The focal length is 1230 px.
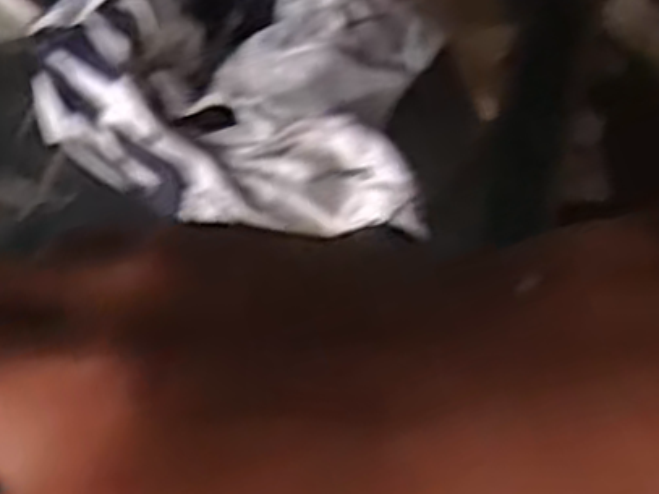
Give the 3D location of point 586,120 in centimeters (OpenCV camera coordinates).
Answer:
(34.5, -17.2, 169.4)

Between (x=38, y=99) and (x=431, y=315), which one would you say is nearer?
(x=431, y=315)

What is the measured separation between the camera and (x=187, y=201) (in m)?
0.83

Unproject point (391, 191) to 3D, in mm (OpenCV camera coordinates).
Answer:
(41, -38, 838)

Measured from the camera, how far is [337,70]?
863mm

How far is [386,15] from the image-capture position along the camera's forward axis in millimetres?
874

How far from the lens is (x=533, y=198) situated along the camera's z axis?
973 mm

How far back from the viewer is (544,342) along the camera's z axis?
0.19 meters

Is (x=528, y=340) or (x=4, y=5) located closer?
(x=528, y=340)

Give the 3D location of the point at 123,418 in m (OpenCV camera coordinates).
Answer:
(-0.028, 0.024, 0.170)

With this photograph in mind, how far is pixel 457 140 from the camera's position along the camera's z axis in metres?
0.95

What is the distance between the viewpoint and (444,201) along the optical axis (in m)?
0.97

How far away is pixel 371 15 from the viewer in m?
0.87

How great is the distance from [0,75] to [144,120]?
14.4 centimetres

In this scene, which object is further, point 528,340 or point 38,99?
point 38,99

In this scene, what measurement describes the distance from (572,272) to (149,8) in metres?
0.70

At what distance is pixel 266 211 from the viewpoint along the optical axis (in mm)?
849

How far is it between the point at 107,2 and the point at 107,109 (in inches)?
3.61

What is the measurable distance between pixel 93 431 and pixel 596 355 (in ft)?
0.25

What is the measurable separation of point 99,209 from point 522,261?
2.304 feet
